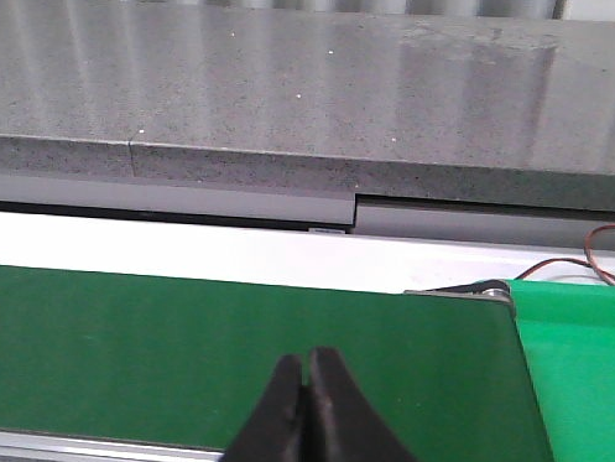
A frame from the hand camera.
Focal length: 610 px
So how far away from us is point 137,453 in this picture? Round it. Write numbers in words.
thirty-four centimetres
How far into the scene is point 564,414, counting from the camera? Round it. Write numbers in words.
forty-four centimetres
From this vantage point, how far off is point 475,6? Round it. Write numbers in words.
one hundred nine centimetres
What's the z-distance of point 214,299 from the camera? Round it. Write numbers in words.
forty-four centimetres
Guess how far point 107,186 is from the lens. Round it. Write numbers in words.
sixty-three centimetres
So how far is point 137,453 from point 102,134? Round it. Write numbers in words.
thirty-seven centimetres
